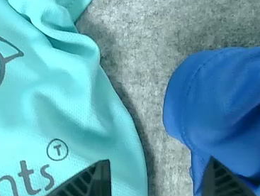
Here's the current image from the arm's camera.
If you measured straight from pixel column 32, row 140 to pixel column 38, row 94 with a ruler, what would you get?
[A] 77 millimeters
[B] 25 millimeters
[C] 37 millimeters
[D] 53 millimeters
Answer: B
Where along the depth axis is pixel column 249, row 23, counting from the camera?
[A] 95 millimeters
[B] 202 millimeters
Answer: B
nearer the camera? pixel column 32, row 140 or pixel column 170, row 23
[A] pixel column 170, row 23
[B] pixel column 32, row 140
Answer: B
